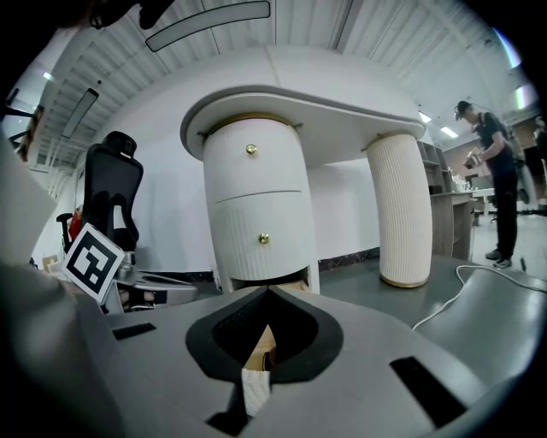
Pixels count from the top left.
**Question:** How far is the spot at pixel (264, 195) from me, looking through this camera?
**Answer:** approx. 0.310 m

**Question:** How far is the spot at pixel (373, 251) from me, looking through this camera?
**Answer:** approx. 0.798 m

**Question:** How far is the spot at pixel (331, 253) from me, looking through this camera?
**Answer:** approx. 0.808 m

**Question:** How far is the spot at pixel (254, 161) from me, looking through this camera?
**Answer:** approx. 0.303 m

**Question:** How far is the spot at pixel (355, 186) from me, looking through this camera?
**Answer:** approx. 0.820 m

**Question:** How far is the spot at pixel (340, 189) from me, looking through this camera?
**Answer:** approx. 0.820 m

